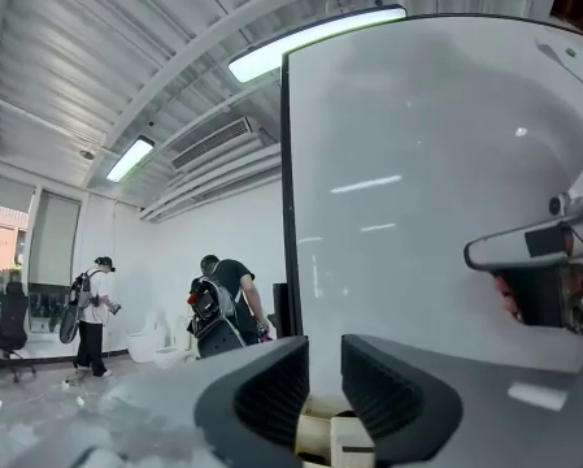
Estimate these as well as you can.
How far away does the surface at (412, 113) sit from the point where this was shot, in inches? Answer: 9.7
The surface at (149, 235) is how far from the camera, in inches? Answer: 122.0
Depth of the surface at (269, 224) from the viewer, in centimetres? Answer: 219.3
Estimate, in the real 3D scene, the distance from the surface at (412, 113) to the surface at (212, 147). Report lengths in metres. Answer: 2.172
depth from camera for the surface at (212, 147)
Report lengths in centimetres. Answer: 199.3
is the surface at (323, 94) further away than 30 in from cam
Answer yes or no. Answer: No.
